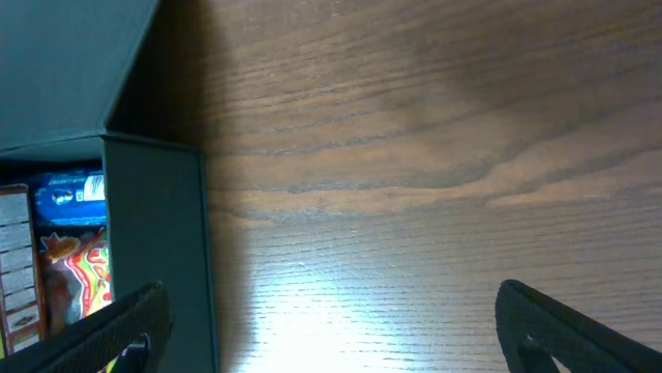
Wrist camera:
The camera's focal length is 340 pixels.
the KitKat bar at <22, 298> left or right of hand = left
the KitKat bar at <22, 298> forward distance from tips along the gripper's pointing direction (centimeters) = 9.9
